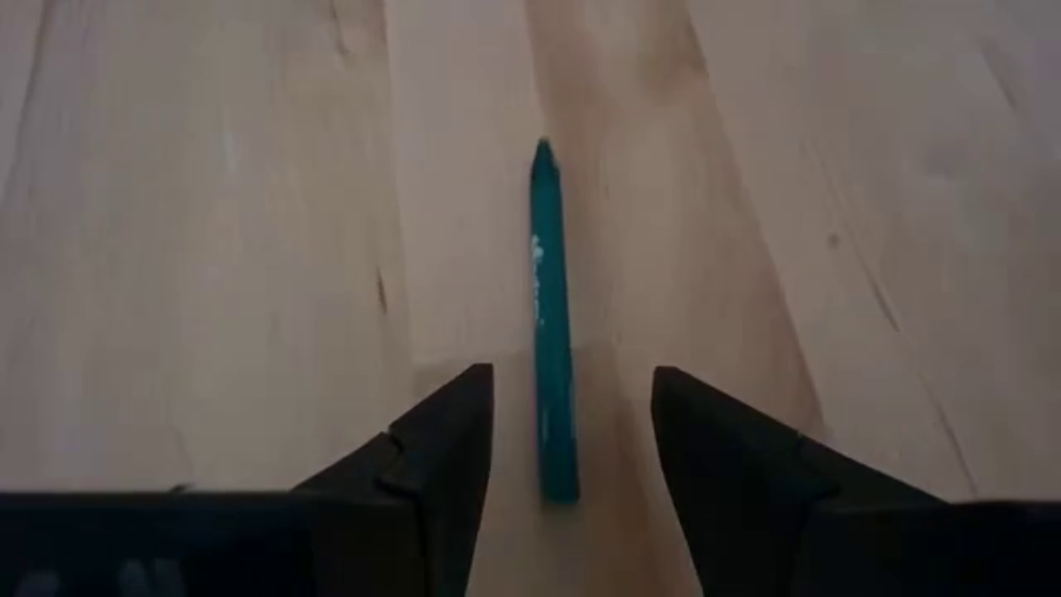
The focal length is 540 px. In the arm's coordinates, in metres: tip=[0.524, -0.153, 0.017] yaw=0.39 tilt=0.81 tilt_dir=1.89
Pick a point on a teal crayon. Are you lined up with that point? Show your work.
Teal crayon: at (551, 315)
Where the gripper would land if lowered straight down: (574, 414)
Gap right in the picture ≈ -0.005 m
Gap up in the picture ≈ 0.024 m
Picture right, in the arm's axes = (cos(yaw), sin(yaw)) = (cos(0.39), sin(0.39)) = (0.925, 0.380)
Picture up, in the arm's axes = (-sin(yaw), cos(yaw)) = (-0.380, 0.925)
Move = gap right * picture right + gap up * picture up = -0.005 * (0.925, 0.380) + 0.024 * (-0.380, 0.925) = (-0.014, 0.020) m
New position = tip + move = (0.524, -0.153) + (-0.014, 0.020) = (0.510, -0.133) m
Length of the move = sqrt((-0.014)^2 + 0.020^2) = 0.024 m
Lined up (within 0.02 m)? 0.024 >= 0.02, so no
